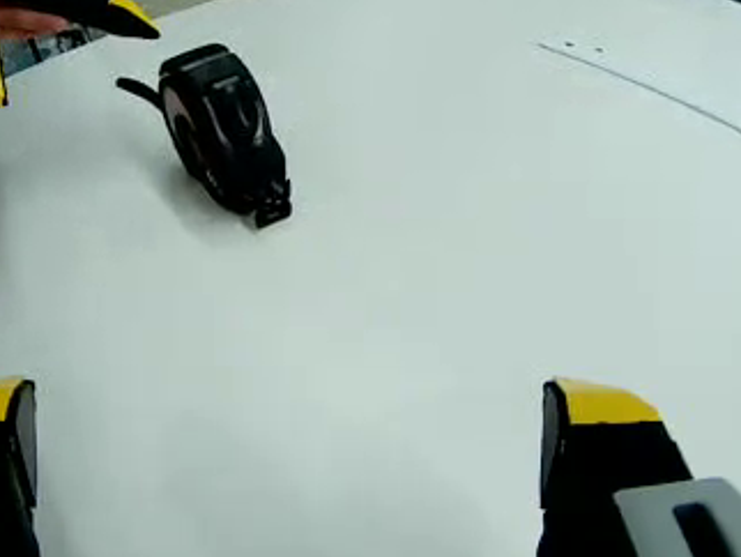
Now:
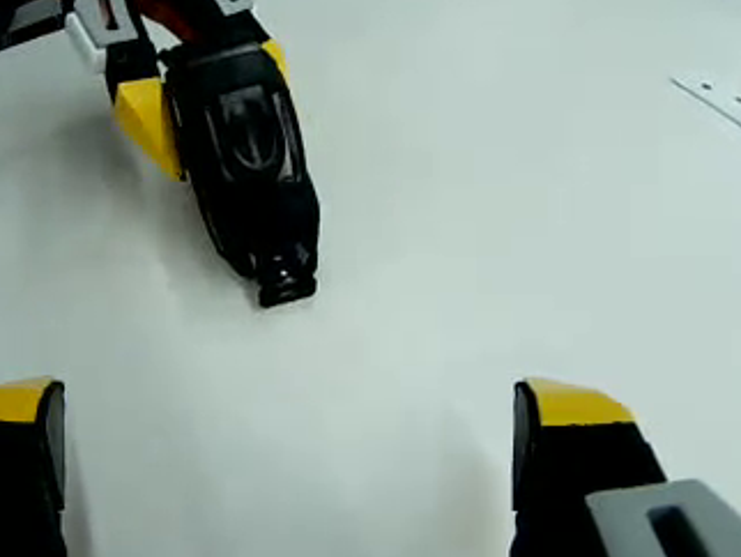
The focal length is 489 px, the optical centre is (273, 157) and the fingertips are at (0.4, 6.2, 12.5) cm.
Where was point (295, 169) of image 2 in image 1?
[265, 133]
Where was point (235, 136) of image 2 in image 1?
[227, 111]
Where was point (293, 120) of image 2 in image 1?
[260, 99]
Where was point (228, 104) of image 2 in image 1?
[222, 87]
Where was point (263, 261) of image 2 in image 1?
[254, 196]
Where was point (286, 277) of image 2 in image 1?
[271, 203]
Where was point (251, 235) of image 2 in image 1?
[243, 182]
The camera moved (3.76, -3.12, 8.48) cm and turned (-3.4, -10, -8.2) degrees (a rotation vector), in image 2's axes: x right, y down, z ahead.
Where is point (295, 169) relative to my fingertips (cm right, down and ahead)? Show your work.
Same point in image 1: (265, 133)
Lens distortion: small
Without the rotation = (265, 133) rotated by (3.4, 10, 8.2) degrees = (357, 109)
Disparity in x = 357 - 295 = 62 px
Pixels from centre = 357 - 273 = 84 px
Depth = (focal length * move right - pixels from centre * move ahead) / disparity = (489 * 3.76 - 84 * 8.48) / 62 = (1838.64 - 712.32) / 62 = 1126.32 / 62 = 18.2 cm
Right of the camera = (x - centre x) * depth / focal length = (295 - 273) * 18.2 / 489 = 0.8 cm
Down from the camera = (y - centre y) * depth / focal length = (169 - 157) * 18.2 / 489 = 0.4 cm
From the fingertips = (right, down, depth) - fingertips = (0.8, 0.4, 18.2) - (0.4, 6.2, 12.5) = (0.4, -5.8, 5.7) cm
Between the fingers? no
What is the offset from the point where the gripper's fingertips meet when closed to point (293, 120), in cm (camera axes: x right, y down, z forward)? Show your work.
Same point in image 1: (260, 99)
Lens distortion: small
Without the rotation = (260, 99) rotated by (3.4, 10, 8.2) degrees = (357, 73)
Disparity in x = 357 - 293 = 64 px
Pixels from centre = 357 - 273 = 84 px
Depth = (focal length * move right - pixels from centre * move ahead) / disparity = (489 * 3.76 - 84 * 8.48) / 64 = (1838.64 - 712.32) / 64 = 1126.32 / 64 = 17.6 cm
Right of the camera = (x - centre x) * depth / focal length = (293 - 273) * 17.6 / 489 = 0.7 cm
Down from the camera = (y - centre y) * depth / focal length = (120 - 157) * 17.6 / 489 = -1.3 cm
From the fingertips = (right, down, depth) - fingertips = (0.7, -1.3, 17.6) - (0.4, 6.2, 12.5) = (0.3, -7.5, 5.1) cm
Between the fingers? no
